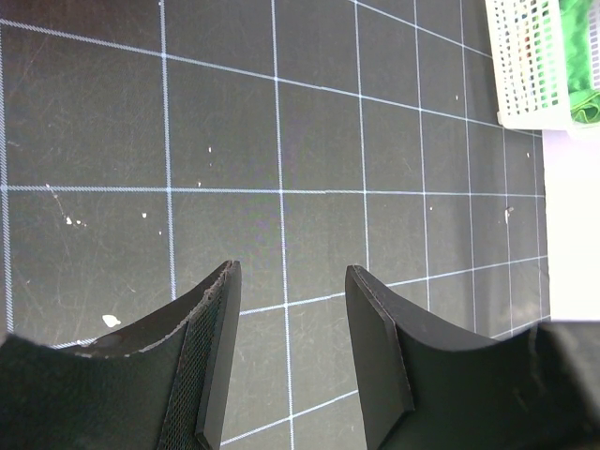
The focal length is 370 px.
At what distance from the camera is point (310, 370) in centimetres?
36.6

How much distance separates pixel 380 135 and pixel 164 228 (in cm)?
26.6

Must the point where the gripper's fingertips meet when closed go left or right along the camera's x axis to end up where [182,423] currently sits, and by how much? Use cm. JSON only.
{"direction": "left", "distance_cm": 2.1}

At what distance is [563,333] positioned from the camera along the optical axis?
3.4 cm

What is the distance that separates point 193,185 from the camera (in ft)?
0.998

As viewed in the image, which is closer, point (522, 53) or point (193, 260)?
point (193, 260)

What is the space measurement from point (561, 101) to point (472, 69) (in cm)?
12.7

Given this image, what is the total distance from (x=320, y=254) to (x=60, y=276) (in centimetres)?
22.3

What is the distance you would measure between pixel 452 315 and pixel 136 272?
0.408 meters

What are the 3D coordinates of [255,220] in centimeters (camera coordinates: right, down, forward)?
(-4.1, -0.6, 33.5)

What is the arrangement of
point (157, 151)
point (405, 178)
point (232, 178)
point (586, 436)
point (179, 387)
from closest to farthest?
point (586, 436) < point (179, 387) < point (157, 151) < point (232, 178) < point (405, 178)

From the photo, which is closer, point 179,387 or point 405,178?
point 179,387

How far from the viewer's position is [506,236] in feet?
1.917

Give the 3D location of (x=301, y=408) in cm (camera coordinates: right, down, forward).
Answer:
(0.0, 17.7, 35.8)

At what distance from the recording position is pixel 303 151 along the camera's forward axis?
367 millimetres

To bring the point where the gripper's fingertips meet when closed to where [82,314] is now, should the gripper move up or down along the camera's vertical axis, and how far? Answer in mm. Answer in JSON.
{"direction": "down", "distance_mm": 43}

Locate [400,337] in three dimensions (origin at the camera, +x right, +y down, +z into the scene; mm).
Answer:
(20, 23, 75)

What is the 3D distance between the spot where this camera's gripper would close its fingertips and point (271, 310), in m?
0.203

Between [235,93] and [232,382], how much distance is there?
254 mm

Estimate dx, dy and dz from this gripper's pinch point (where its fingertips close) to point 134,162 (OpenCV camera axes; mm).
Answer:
(-123, -67, 129)

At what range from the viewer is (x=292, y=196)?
0.358 m

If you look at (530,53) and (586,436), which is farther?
(530,53)

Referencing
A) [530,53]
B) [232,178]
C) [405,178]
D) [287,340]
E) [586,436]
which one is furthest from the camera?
[530,53]

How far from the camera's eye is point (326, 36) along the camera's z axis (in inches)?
15.23

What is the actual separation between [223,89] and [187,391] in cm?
29.2

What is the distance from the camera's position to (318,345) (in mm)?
371

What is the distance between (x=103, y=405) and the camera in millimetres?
50
